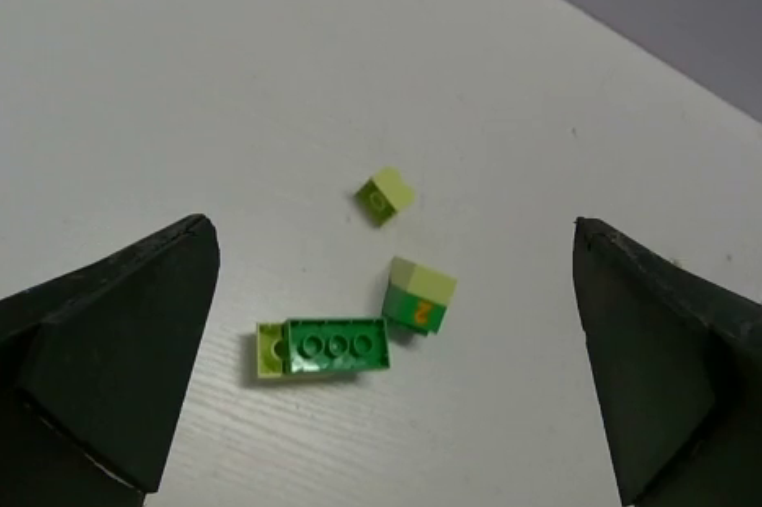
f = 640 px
how far left-right is the green cube @ (x=385, y=194) relative to the hand
Answer: Approximately 1.6 centimetres left.
how far forward along the gripper's axis is the green cube @ (x=385, y=194) relative to the finger tips
Answer: 18.1 centimetres forward.
